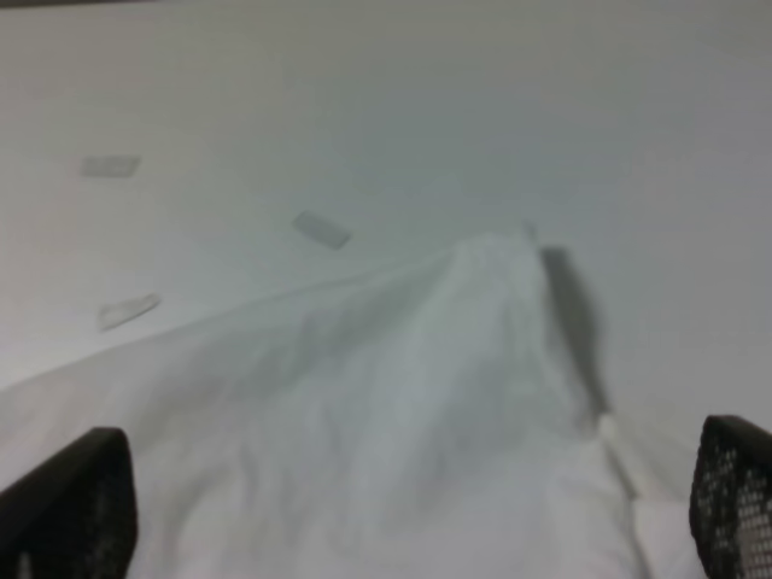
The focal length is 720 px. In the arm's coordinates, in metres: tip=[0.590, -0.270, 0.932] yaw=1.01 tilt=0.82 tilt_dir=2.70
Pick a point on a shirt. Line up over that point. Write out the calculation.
Shirt: pixel (397, 422)
Spot straight below the gripper: (457, 563)
Error right in the image ≈ -0.024 m
Error up in the image ≈ 0.059 m
Image right, in the arm's axes = (cos(yaw), sin(yaw)) = (cos(1.01), sin(1.01)) = (0.532, 0.847)
Image up, in the arm's axes = (-sin(yaw), cos(yaw)) = (-0.847, 0.532)
Move = error right * image right + error up * image up = -0.024 * (0.532, 0.847) + 0.059 * (-0.847, 0.532) = (-0.063, 0.011) m
New position = tip + move = (0.590, -0.270) + (-0.063, 0.011) = (0.527, -0.259) m
Distance to move = sqrt((-0.063)^2 + 0.011^2) = 0.064 m
Already lined up (within 0.02 m)? 0.064 >= 0.02, so no
